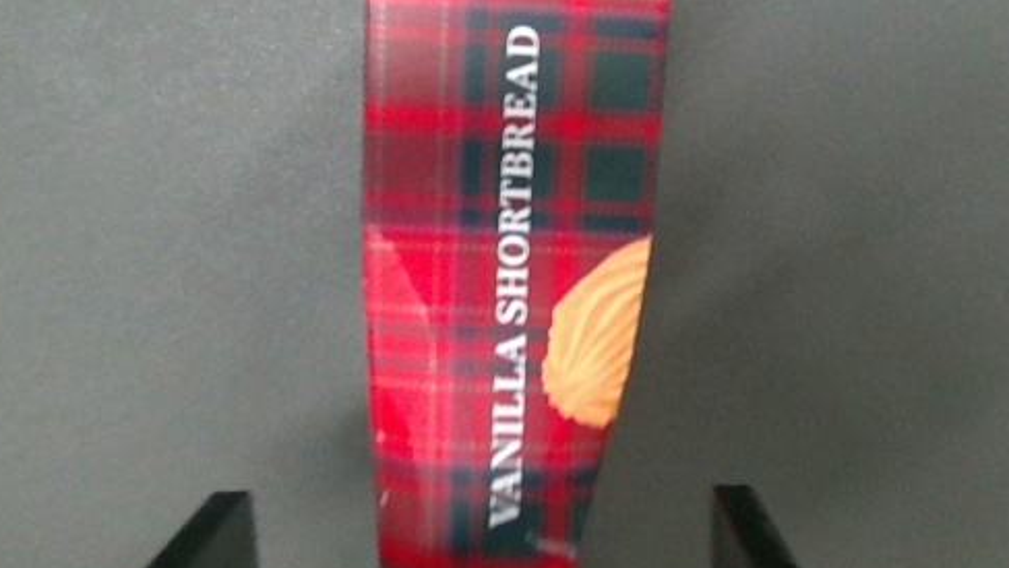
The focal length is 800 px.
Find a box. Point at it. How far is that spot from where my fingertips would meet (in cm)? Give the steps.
Where the fingertips would meet: at (477, 494), depth ≈ 16.3 cm
Box: at (501, 331), depth ≈ 11.3 cm
Ahead = object depth − fingertip depth = 11.3 − 16.3 = -5.0 cm
Right of the fingertips ≈ 0.7 cm
Down from the fingertips ≈ -3.9 cm
Straight-line distance = √(ahead² + right² + down²) = √((-5.0)² + 0.7² + (-3.9)²) = 6.4 cm
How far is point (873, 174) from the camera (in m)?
0.21
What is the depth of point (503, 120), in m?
0.11
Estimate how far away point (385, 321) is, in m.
0.11
